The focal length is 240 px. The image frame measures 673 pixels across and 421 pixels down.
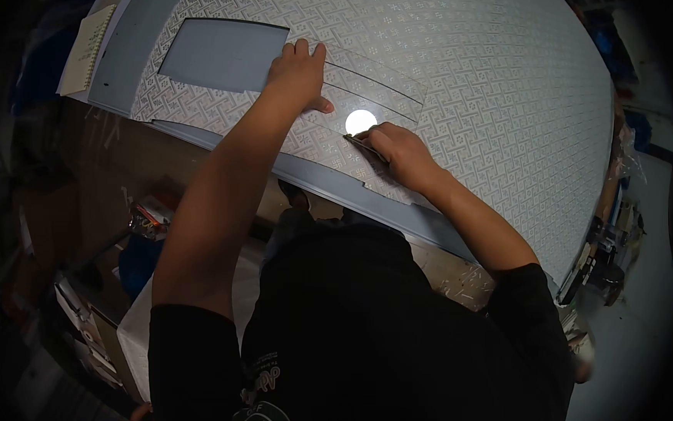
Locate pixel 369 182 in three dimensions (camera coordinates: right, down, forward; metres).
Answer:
(0.063, -0.052, 0.445)

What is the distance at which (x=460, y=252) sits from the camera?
1.638ft

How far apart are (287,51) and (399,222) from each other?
384 mm

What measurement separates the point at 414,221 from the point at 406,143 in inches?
7.90

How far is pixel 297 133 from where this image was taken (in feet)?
1.327

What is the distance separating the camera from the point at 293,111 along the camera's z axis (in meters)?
0.260

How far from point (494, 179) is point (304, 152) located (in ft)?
1.411

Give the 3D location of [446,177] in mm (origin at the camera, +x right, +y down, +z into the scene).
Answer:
(177, -54, 350)

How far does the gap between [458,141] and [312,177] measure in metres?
0.311

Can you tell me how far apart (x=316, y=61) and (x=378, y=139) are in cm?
15.8

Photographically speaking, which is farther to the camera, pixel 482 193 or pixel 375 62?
pixel 482 193

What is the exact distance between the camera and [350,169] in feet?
1.416

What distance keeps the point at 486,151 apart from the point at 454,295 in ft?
5.138

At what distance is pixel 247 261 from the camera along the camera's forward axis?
1.184 meters

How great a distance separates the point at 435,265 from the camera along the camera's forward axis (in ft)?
5.278

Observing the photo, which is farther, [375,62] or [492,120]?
[492,120]

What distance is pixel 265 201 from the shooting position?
1.447 meters

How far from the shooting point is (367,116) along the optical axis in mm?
1577

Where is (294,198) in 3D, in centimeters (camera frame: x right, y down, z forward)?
(-23.2, -6.9, 130.4)

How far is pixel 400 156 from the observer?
32.9 cm
